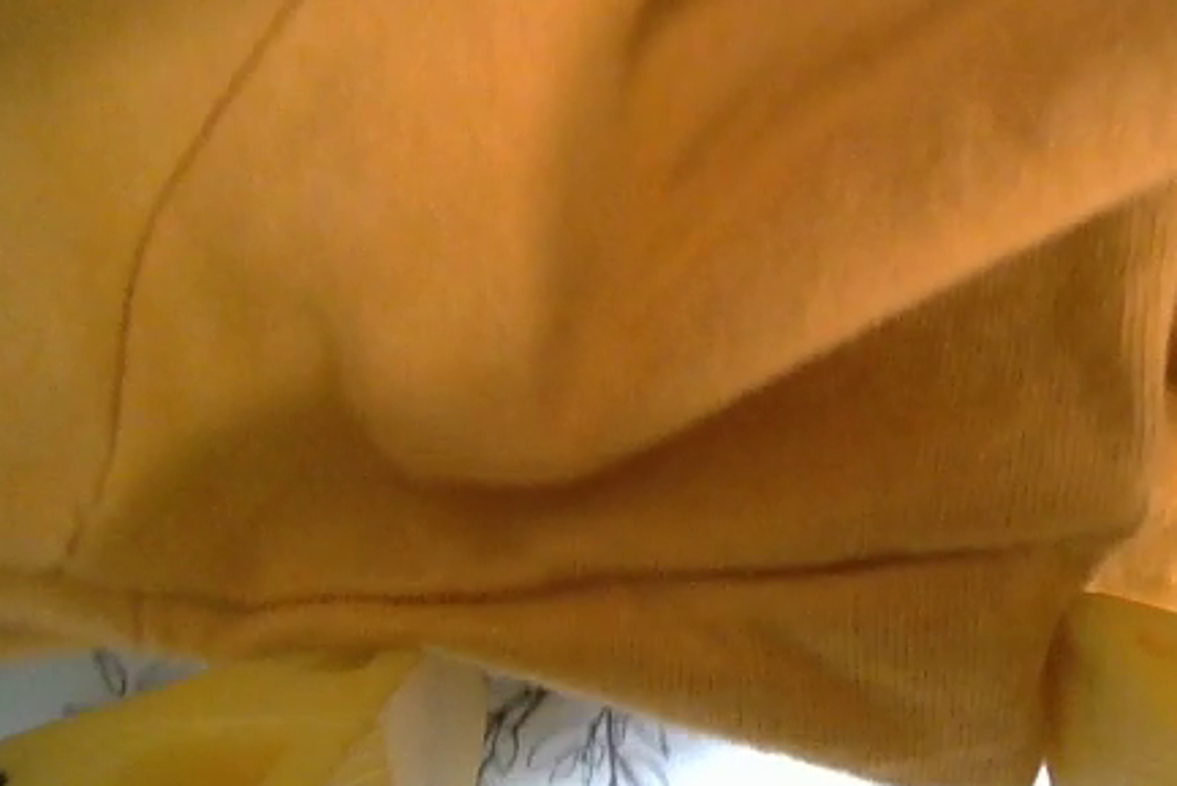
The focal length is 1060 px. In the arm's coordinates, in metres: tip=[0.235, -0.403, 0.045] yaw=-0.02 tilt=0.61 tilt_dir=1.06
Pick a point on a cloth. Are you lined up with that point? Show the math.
Cloth: at (680, 161)
Going straight down, the gripper lands at: (760, 645)
Gap right in the image ≈ -0.008 m
Gap up in the image ≈ 0.042 m
Image right, in the arm's axes = (cos(yaw), sin(yaw)) = (cos(-0.02), sin(-0.02)) = (1.000, -0.020)
Image up, in the arm's axes = (-sin(yaw), cos(yaw)) = (0.020, 1.000)
Move = gap right × image right + gap up × image up = -0.008 × (1.000, -0.020) + 0.042 × (0.020, 1.000) = (-0.007, 0.042) m
Goal = tip + move = (0.235, -0.403) + (-0.007, 0.042) = (0.228, -0.361) m
Length of the move = √((-0.007)² + 0.042²) = 0.043 m
Lined up (within 0.02 m)? 0.043 ≥ 0.02, so no
